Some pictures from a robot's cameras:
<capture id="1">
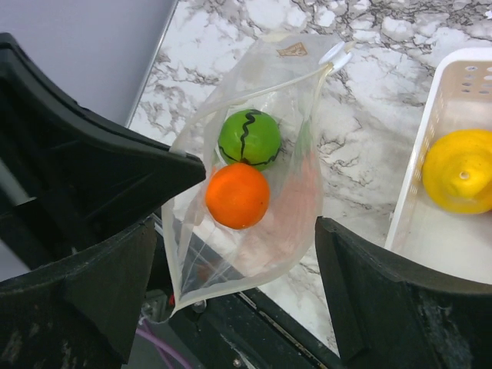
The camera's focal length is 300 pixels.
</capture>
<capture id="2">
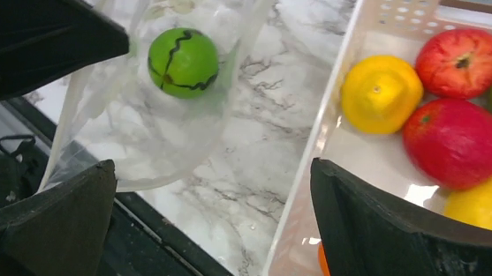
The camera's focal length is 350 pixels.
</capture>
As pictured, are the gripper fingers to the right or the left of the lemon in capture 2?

left

